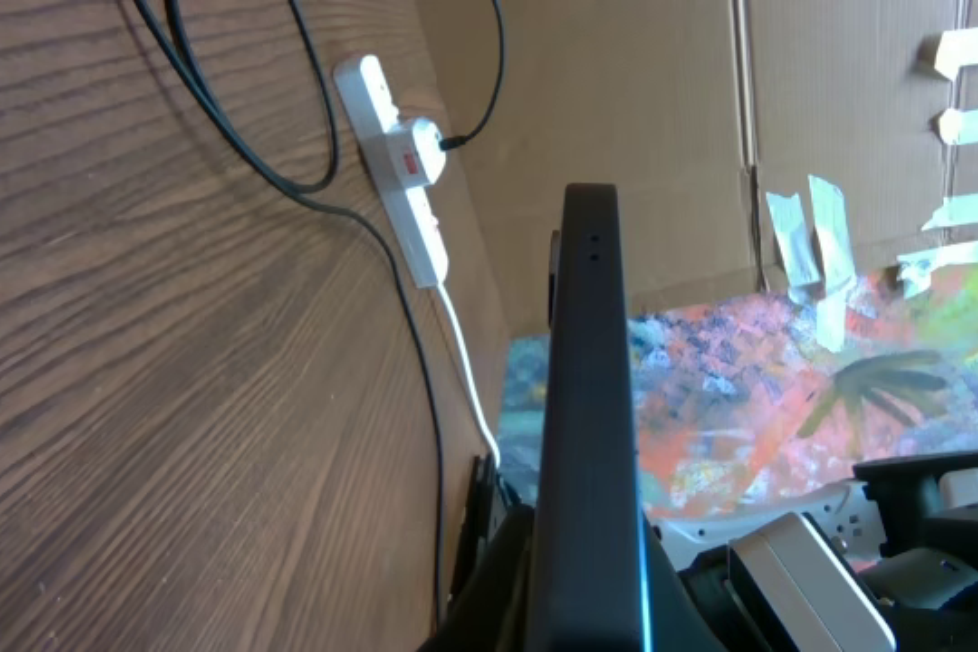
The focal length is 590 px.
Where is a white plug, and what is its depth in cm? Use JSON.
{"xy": [404, 156], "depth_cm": 48.3}
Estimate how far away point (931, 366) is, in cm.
111.8
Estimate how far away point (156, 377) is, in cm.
22.6
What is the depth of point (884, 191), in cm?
95.0
